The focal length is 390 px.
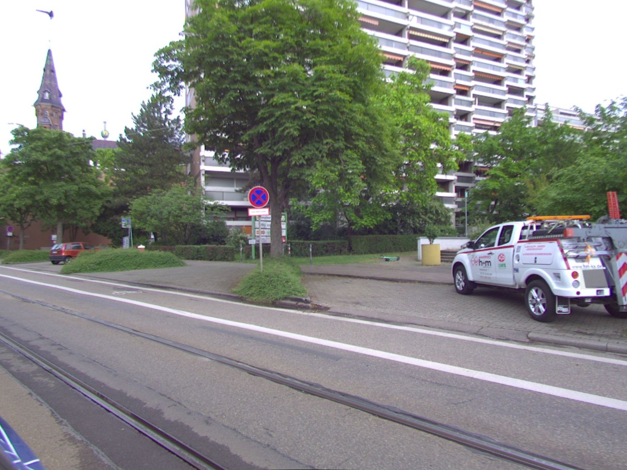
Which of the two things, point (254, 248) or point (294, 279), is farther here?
point (254, 248)

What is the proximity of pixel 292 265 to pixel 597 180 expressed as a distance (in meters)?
9.85

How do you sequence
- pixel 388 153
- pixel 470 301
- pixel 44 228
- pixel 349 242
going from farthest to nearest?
1. pixel 44 228
2. pixel 349 242
3. pixel 388 153
4. pixel 470 301

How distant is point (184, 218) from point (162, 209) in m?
2.43

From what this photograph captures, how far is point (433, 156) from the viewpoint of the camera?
81.9 feet

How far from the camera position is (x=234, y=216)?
114 ft

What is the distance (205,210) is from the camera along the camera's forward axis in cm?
2887

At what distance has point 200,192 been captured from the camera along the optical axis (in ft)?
97.2

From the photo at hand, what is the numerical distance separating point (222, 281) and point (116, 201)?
80.9 feet

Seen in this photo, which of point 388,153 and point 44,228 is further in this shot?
point 44,228

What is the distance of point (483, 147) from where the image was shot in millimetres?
35872

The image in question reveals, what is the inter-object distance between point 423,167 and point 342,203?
20.8ft

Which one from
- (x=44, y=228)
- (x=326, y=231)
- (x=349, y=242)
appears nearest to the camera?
(x=349, y=242)

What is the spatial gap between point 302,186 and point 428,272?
19.7 feet

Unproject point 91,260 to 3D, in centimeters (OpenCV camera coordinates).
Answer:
(-1165, 131, 2038)

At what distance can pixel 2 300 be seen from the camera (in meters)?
10.3

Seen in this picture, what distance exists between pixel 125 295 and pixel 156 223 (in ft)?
54.7

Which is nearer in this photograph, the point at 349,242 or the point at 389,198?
the point at 389,198

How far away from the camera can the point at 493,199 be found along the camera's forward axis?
4028 cm

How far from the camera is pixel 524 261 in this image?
7563 mm

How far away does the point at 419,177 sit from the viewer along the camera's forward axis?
28.3 m

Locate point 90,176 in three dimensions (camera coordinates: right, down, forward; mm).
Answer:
(-19608, -5044, 34110)

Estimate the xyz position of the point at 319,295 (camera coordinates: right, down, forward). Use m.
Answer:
(0.18, 1.62, 10.85)
